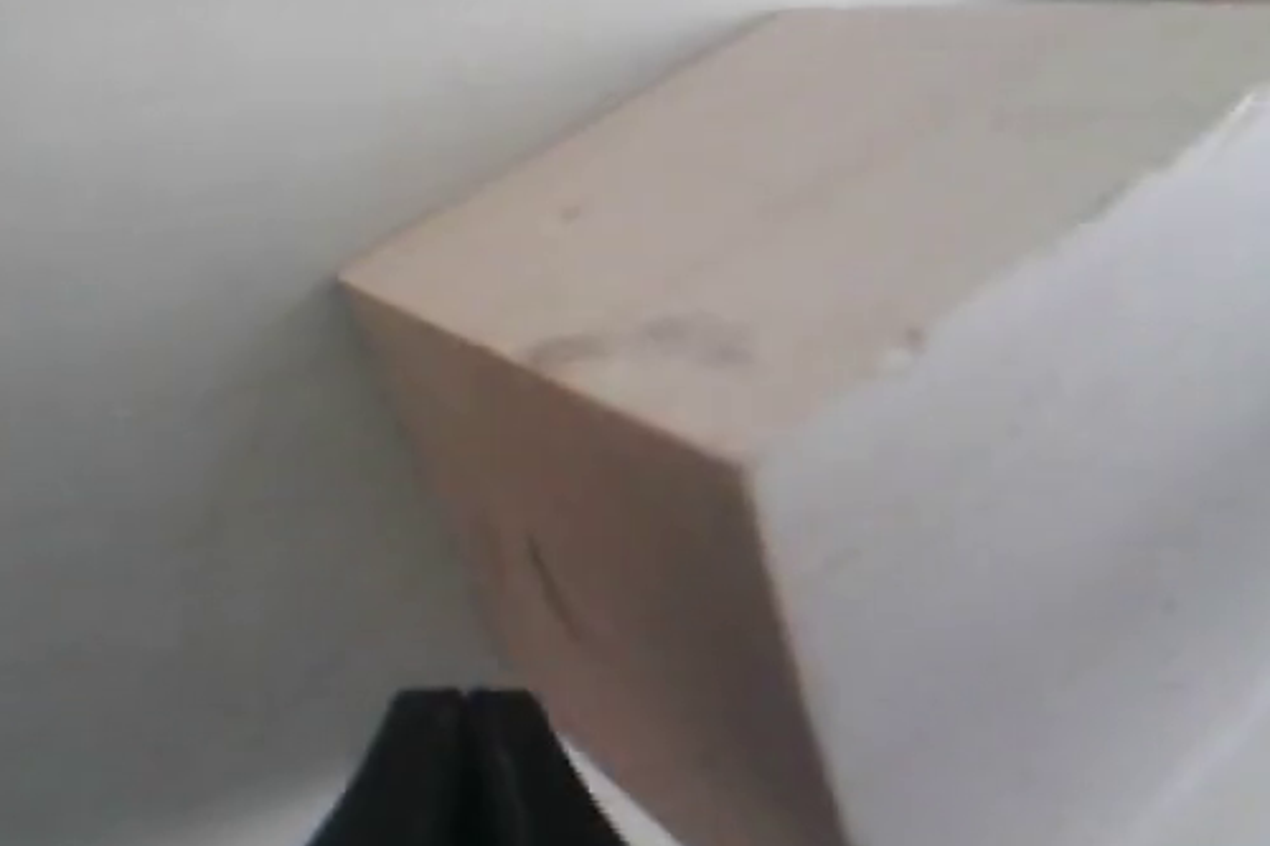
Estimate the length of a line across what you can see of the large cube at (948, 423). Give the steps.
True span ≈ 10.6 cm
Edges: (724, 49), (1170, 795)
Apparent span = √((1170 − 724)² + (795 − 49)²) = 869 px
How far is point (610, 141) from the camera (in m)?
0.161
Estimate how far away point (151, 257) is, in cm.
14.8
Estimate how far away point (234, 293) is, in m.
0.154
